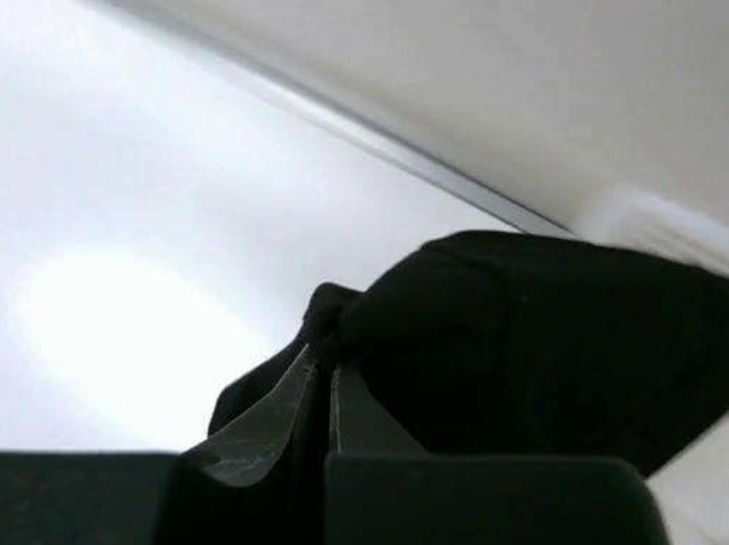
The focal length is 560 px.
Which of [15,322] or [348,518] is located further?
[15,322]

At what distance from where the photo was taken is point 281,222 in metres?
0.556

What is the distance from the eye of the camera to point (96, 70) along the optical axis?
598mm

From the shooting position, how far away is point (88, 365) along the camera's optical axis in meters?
0.507

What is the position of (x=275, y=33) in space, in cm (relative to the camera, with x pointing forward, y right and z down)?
(53.1, -8.4, -22.6)

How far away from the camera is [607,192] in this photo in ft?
1.501

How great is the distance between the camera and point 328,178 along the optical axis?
57.2 cm

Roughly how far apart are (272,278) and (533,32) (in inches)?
12.10

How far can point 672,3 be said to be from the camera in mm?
299

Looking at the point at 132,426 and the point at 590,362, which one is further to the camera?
the point at 132,426

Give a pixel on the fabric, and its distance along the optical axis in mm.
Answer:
[554, 344], 174 mm

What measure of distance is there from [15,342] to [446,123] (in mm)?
449

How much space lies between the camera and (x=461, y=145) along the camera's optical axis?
0.540 metres

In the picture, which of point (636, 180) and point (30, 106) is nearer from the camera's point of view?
point (636, 180)

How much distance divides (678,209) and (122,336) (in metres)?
0.491

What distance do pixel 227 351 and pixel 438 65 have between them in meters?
0.309

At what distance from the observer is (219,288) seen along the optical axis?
53.3 cm

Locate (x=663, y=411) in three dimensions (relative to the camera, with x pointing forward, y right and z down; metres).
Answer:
(0.188, 0.100, 0.046)
